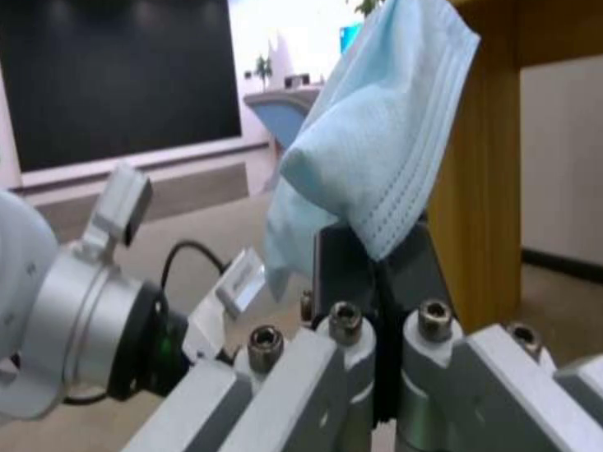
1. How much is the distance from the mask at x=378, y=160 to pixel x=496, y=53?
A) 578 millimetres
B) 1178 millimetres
B)
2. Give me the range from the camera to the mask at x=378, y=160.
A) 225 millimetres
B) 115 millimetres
B)
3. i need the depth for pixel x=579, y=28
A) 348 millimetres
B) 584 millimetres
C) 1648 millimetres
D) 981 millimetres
D)
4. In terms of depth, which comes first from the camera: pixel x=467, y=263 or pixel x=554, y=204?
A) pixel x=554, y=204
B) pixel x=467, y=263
B)
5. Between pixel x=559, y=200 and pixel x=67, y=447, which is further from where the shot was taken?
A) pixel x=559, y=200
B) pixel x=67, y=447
A)
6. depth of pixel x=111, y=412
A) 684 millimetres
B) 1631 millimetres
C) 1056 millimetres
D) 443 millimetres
C)
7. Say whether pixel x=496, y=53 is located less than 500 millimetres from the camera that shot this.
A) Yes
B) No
B)
